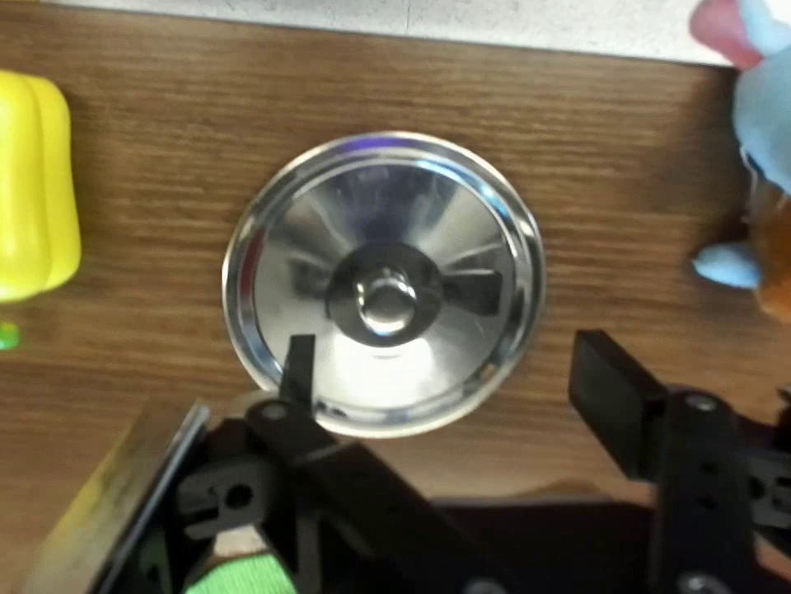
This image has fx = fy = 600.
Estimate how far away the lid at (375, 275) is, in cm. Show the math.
Physical size ≈ 10.1 cm
Edge pixels: (254, 200), (514, 362)
Apparent size = √((514 − 254)² + (362 − 200)²) = 306 px
Distance = focal length × physical size / apparent size = 600 × 10.1 / 306 = 19.8 cm
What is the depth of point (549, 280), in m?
0.20
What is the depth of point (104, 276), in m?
0.20
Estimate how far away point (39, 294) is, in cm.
19.9
